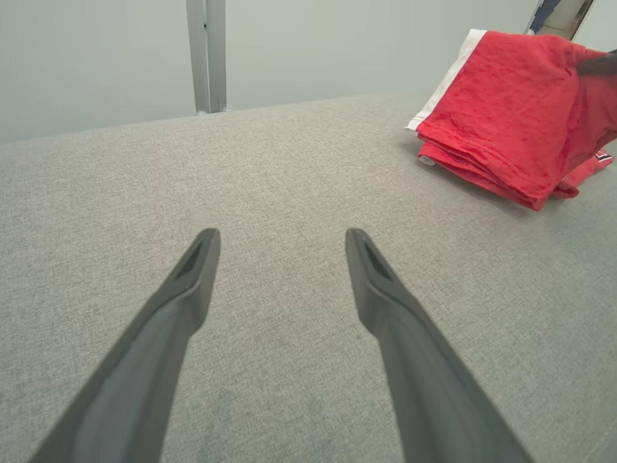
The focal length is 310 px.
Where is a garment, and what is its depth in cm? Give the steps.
Position in the image: (530, 109)
Endpoints: (502, 197), (566, 40)
Apparent size = √((566 − 502)² + (197 − 40)²) = 170 px
Real size ≈ 15.6 cm
Depth = focal length × real size ÷ apparent size = 310 × 15.6 ÷ 170 = 28.4 cm
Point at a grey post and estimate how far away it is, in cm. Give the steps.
Position in the image: (201, 60)
Endpoints: (191, 56), (225, 56)
Apparent size = 225 − 191 = 34 px
Real size ≈ 7.1 cm
Depth = focal length × real size ÷ apparent size = 310 × 7.1 ÷ 34 = 64.7 cm
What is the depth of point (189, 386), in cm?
16.5
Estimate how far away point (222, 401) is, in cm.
16.2
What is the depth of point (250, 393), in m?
0.166
